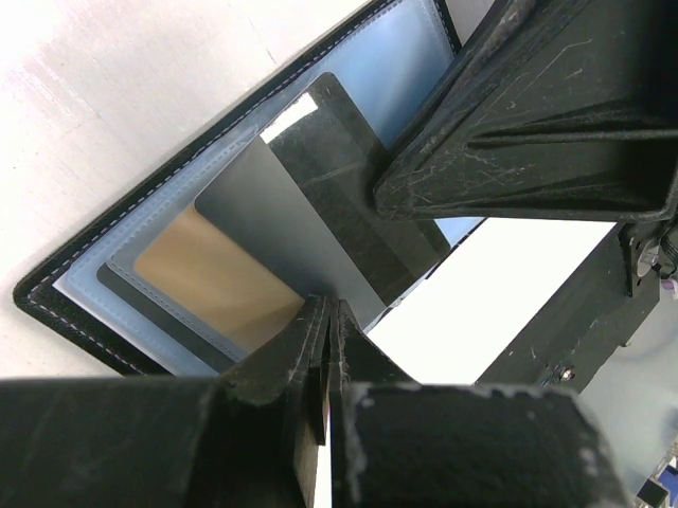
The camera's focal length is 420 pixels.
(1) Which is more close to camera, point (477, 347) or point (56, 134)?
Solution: Point (56, 134).
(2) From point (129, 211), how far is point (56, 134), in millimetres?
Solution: 24 millimetres.
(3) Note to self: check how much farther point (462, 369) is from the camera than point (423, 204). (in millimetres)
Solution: 101 millimetres.
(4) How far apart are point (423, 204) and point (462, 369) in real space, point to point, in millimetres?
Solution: 135 millimetres.
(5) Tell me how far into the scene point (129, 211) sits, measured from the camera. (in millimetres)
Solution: 111 millimetres.
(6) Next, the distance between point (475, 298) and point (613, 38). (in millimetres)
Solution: 139 millimetres.
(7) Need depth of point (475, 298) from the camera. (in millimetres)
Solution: 217 millimetres.
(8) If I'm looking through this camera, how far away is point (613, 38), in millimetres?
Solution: 100 millimetres.
